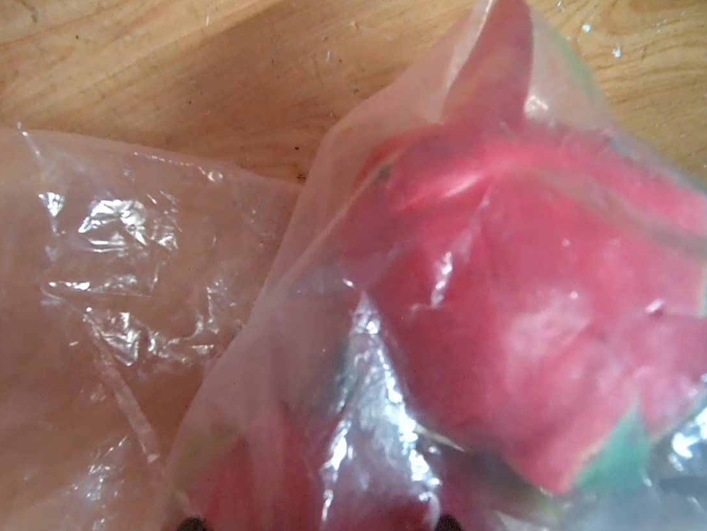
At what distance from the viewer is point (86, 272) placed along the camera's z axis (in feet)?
0.456

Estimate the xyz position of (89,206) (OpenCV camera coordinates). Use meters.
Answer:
(-0.090, -0.019, 0.140)

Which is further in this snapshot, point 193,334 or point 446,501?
point 193,334

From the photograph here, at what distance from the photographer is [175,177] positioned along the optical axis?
0.149m

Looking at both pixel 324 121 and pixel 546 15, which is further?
pixel 546 15

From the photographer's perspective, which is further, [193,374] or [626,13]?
[626,13]

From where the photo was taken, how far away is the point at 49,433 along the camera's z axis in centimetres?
13.3

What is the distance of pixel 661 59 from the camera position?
8.27 inches

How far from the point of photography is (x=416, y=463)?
92 millimetres

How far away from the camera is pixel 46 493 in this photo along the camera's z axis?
132mm

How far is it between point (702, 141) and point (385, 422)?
21.0 centimetres

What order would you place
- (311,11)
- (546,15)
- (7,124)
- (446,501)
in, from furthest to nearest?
(546,15), (311,11), (7,124), (446,501)

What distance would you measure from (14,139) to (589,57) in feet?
0.733

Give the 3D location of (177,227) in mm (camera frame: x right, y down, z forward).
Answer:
(-62, -12, 148)

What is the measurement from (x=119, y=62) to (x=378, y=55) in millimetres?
94

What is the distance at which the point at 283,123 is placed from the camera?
0.161 metres

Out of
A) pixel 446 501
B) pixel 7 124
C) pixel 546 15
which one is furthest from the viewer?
pixel 546 15

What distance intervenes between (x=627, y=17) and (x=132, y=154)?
8.36 inches

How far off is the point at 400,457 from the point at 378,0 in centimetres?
15.6

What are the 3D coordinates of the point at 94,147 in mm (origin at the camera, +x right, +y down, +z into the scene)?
(-88, -37, 142)

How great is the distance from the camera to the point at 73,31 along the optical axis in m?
0.142

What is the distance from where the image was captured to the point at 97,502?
13.7 cm
